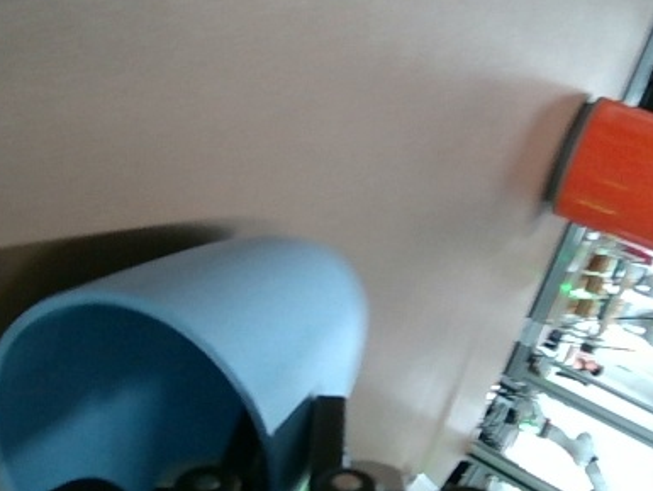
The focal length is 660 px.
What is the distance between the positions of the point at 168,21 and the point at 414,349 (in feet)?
1.489

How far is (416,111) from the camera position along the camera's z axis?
347mm

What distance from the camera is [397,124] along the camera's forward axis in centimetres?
33.3

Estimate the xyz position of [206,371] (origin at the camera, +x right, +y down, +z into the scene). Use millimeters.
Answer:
(-40, 42, 224)

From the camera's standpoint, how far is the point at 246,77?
0.671ft

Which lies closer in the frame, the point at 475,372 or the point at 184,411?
the point at 184,411

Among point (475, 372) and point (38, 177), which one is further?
point (475, 372)

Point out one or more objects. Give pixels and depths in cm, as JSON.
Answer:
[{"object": "cup", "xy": [195, 332], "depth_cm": 13.4}]

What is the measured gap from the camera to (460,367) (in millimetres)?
882

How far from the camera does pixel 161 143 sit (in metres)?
0.183

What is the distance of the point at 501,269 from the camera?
0.841m

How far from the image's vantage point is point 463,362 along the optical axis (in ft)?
2.874

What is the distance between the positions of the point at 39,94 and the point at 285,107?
104 millimetres

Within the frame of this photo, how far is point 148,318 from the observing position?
8.03 inches

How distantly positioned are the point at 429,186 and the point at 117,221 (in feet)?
0.901

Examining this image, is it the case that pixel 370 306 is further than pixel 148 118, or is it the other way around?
pixel 370 306

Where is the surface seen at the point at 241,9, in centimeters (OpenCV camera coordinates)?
(-2.5, -6.9, 18.8)

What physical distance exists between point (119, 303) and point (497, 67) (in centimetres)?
37.8
